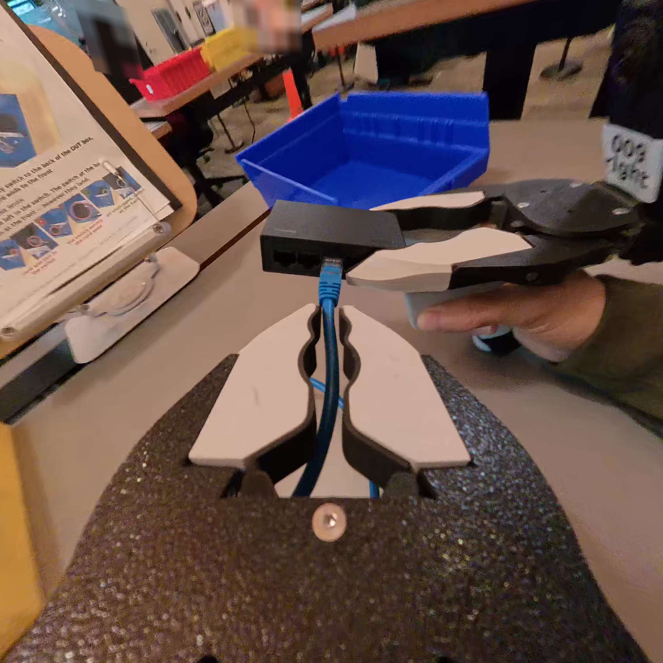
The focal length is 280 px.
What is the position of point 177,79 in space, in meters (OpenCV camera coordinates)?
(-0.744, -1.217, 1.345)

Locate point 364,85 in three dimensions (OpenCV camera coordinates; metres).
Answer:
(0.366, -2.698, 3.055)

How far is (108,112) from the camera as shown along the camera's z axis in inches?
13.02

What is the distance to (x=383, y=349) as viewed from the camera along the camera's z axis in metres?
0.096

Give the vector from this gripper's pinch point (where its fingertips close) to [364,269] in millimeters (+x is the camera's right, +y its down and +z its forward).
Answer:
(19, -24, 11)

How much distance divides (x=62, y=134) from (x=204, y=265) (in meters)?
0.213

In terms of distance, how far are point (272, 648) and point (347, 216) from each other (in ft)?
0.595

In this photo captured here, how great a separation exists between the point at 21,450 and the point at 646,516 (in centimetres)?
58.6

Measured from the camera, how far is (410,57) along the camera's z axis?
1.848 feet

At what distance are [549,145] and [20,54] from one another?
2.071ft

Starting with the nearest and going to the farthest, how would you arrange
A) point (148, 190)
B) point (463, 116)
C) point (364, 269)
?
1. point (364, 269)
2. point (463, 116)
3. point (148, 190)

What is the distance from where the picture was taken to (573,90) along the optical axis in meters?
1.860

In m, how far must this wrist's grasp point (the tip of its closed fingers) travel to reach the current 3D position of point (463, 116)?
0.340

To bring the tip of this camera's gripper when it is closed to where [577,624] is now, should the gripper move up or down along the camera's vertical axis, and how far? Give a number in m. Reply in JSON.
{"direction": "down", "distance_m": 0.051}

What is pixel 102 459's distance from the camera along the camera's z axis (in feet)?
0.970

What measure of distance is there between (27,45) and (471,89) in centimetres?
294.6

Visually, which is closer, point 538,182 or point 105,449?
point 538,182

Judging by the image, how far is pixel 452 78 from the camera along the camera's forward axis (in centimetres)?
251.7

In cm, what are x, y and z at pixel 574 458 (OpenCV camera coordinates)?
(15.9, 8.3, 18.2)

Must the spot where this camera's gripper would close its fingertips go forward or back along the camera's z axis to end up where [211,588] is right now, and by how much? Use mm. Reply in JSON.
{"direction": "back", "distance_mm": 102}

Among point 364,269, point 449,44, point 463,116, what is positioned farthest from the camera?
point 449,44

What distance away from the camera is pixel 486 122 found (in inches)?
12.15

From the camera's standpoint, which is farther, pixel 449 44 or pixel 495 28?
pixel 449 44

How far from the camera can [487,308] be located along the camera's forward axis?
6.28 inches

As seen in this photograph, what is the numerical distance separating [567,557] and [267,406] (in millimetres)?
67

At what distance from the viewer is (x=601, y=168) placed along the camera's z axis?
32.6 centimetres
